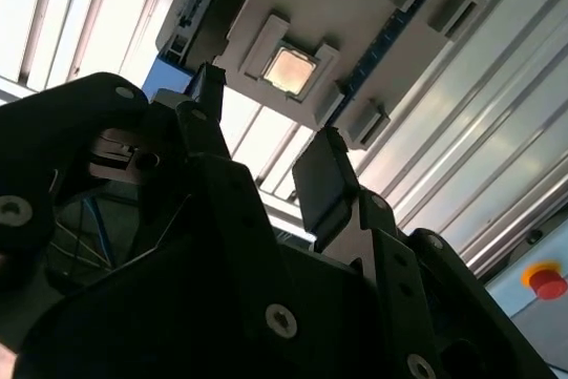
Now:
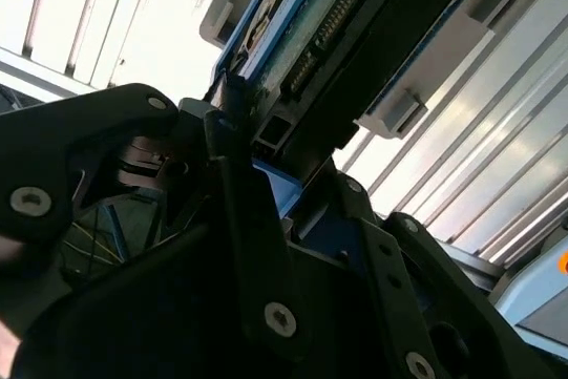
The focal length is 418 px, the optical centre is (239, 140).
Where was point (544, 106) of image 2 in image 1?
[508, 116]
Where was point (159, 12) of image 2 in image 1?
[111, 20]
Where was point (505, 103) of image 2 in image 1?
[470, 111]
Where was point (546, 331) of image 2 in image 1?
hidden
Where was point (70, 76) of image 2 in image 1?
[24, 84]
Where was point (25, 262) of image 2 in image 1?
on the gripper
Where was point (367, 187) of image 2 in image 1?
hidden
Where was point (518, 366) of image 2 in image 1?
on the gripper
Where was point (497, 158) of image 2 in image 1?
[462, 168]
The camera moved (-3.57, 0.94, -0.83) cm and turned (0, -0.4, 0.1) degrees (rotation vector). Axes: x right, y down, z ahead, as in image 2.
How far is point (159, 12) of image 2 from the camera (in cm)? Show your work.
In image 1: (111, 20)
Lens distortion: small
Corrected for the turn = (111, 20) rotated by (0, 0.4, -0.1) degrees = (114, 20)
Disparity in x = 114 - 159 = -45 px
Pixels from centre = 114 - 239 = -125 px
Depth = (focal length · move right - pixels from centre · move ahead) / disparity = (418 · (-3.57) - (-125) · (-0.83)) / (-45) = (-1492.26 - 103.75) / (-45) = -1596.01 / (-45) = 35.5 cm
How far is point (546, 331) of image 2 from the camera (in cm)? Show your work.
In image 1: hidden, so can't triangulate
Depth ≈ 48.1 cm
